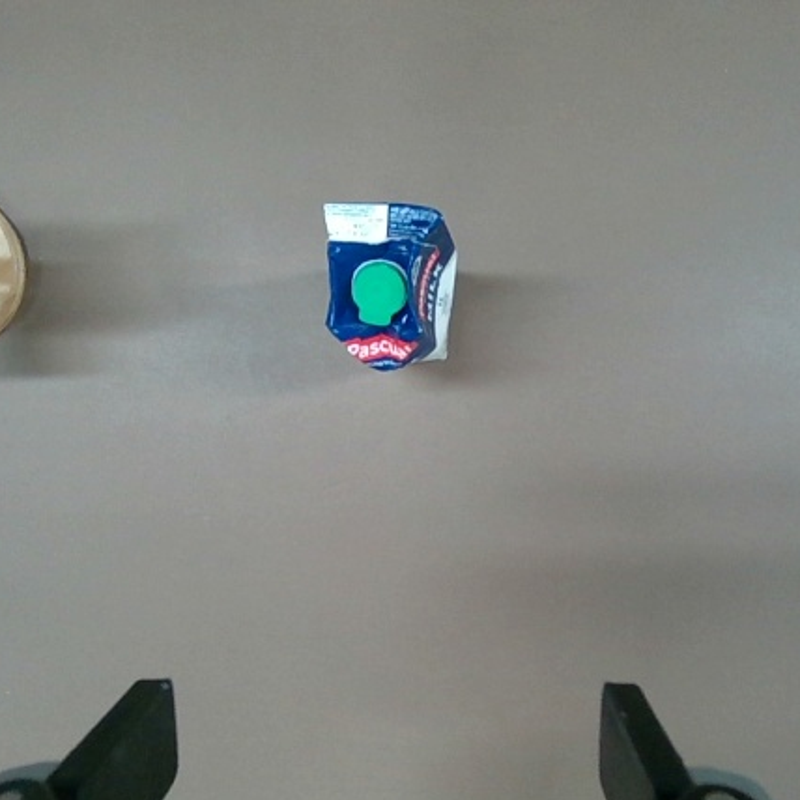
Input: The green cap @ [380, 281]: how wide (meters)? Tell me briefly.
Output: To grasp the green cap @ [380, 281], the gripper must open about 0.032m.
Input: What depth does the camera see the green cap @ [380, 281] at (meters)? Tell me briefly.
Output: From the viewpoint of this photo, the green cap @ [380, 281] is 0.413m away.
